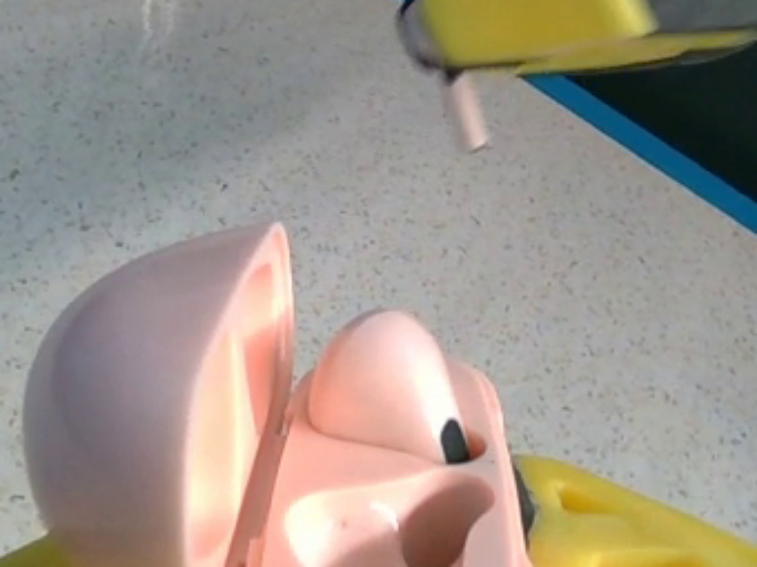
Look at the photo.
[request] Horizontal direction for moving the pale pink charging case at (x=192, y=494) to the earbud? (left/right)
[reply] Right
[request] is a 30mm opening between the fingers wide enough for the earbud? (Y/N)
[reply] Y
